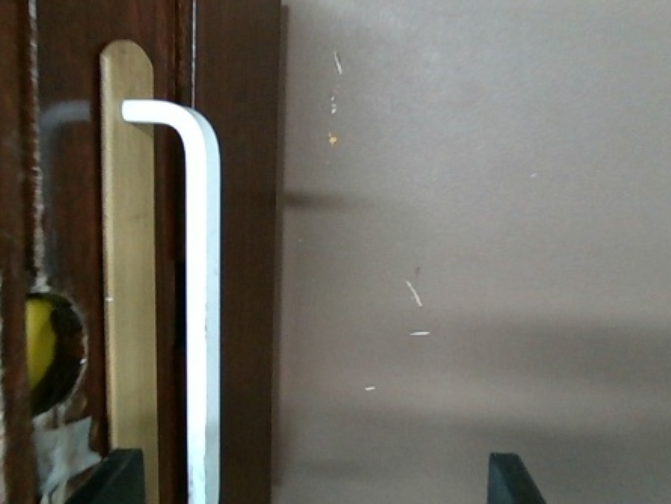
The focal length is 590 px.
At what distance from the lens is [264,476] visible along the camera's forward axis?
1.184ft

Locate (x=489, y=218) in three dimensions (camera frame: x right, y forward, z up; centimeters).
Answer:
(8.6, 32.5, 1.9)

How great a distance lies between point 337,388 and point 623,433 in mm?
166

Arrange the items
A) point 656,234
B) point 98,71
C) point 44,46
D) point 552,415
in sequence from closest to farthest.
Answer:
1. point 44,46
2. point 98,71
3. point 656,234
4. point 552,415

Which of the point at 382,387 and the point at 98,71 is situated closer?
the point at 98,71

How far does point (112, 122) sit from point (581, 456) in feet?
0.981

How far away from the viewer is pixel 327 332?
0.358 metres

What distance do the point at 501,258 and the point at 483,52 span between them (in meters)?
0.114

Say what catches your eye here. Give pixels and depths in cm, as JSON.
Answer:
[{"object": "handle", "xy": [210, 313], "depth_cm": 20.5}]

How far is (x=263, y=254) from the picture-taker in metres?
0.331

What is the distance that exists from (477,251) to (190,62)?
18.4 cm

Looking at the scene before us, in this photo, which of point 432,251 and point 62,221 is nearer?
point 62,221

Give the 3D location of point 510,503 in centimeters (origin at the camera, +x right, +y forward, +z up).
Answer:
(3.7, 12.3, -5.4)

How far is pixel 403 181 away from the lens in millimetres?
335

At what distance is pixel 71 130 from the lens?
17.8 centimetres

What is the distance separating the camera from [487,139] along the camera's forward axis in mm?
320

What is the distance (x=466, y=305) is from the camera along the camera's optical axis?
1.098 ft

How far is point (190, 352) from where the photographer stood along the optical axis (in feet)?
0.673
